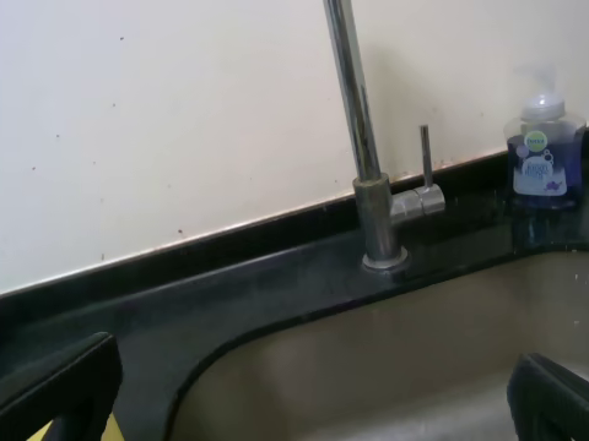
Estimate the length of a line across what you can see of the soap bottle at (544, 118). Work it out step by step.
Actual span ≈ 16.6 cm
Endpoints: (544, 69), (544, 208)
Apparent span = 208 - 69 = 139 px
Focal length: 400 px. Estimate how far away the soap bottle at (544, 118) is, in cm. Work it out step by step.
Distance = focal length × actual span / apparent span = 400 × 16.6 / 139 = 47.8 cm
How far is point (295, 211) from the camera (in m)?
0.521
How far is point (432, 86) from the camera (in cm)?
51.7
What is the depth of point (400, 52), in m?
0.494
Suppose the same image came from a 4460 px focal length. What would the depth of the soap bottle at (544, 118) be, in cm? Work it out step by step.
Distance = focal length × actual span / apparent span = 4460 × 16.6 / 139 = 532.6 cm
